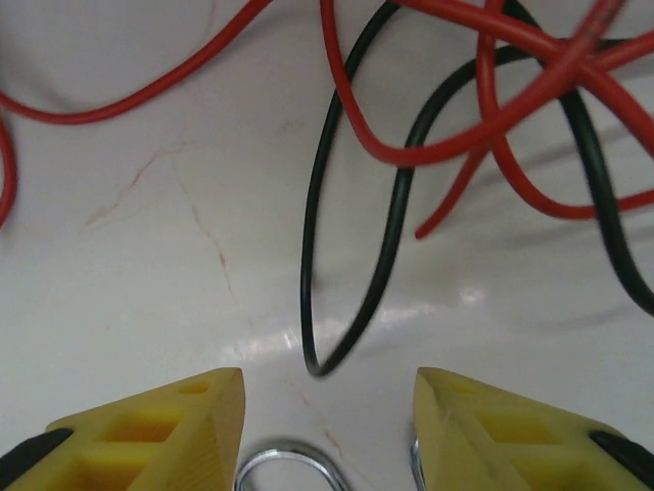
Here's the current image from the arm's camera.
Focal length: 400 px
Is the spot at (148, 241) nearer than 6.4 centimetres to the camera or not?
no
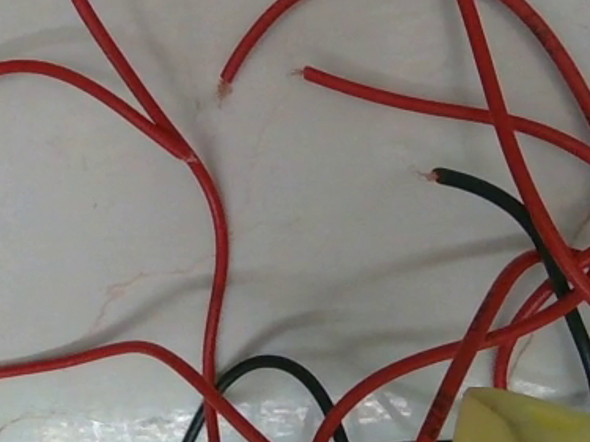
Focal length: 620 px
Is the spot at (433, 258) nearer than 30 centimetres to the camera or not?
yes
